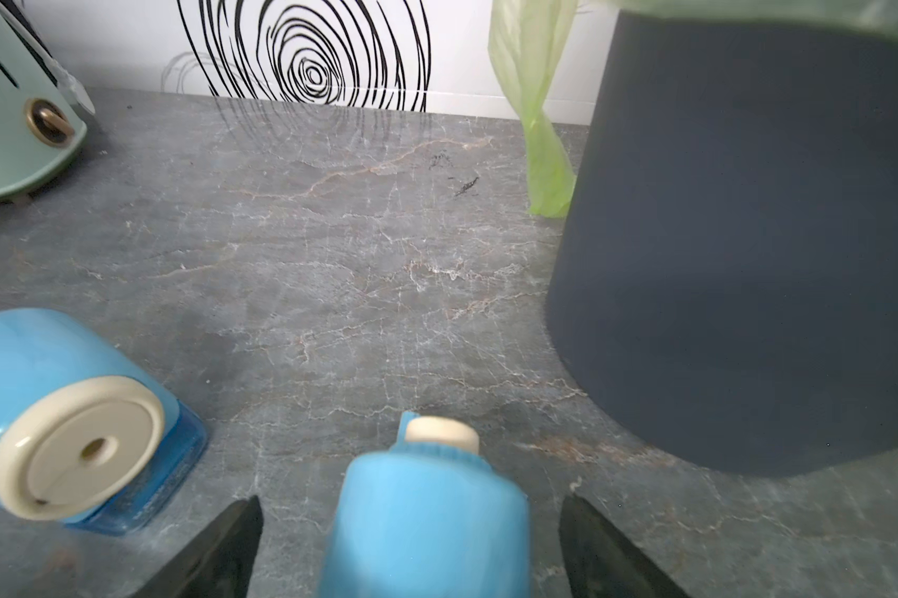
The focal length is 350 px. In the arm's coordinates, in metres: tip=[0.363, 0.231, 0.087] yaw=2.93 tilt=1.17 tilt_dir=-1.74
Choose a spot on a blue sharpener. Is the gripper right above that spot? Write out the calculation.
Blue sharpener: pixel (424, 536)
Where the gripper would land: (413, 515)
Error right in the picture ≈ 0.004 m
Error up in the picture ≈ -0.006 m
Picture right, in the arm's axes = (cos(yaw), sin(yaw)) = (cos(2.93), sin(2.93)) = (-0.978, 0.210)
Picture up, in the arm's axes = (-sin(yaw), cos(yaw)) = (-0.210, -0.978)
Move = error right × picture right + error up × picture up = 0.004 × (-0.978, 0.210) + (-0.006) × (-0.210, -0.978) = (-0.003, 0.007) m
Target = tip + move = (0.363, 0.231) + (-0.003, 0.007) = (0.360, 0.238) m
Length of the move = √((-0.003)² + 0.007²) = 0.008 m
Lined up (within 0.02 m)? 0.008 < 0.02, so yes
